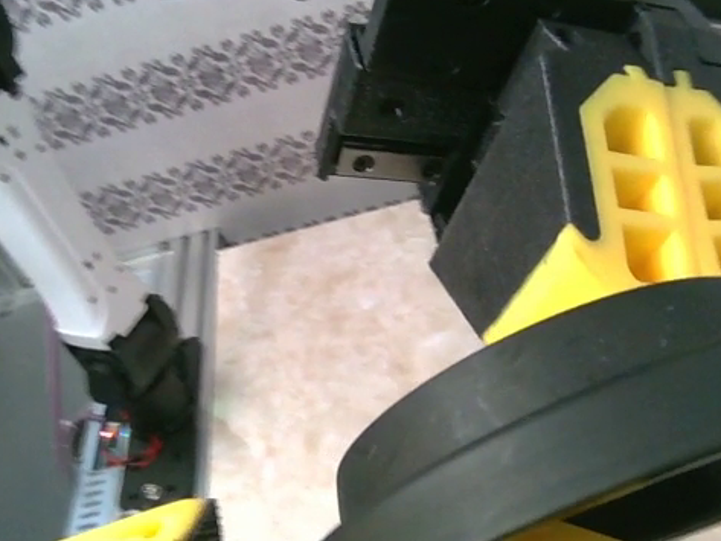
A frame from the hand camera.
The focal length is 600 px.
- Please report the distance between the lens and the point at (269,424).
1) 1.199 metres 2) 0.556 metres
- 2
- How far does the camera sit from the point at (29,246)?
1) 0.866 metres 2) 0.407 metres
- 2
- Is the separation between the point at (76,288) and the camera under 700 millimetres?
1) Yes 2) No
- 1
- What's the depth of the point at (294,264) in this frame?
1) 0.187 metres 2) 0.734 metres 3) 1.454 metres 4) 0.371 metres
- 2
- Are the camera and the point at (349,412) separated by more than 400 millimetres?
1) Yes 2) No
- 1
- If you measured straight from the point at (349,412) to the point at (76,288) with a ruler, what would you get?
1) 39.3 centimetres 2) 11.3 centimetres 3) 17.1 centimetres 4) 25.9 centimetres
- 4
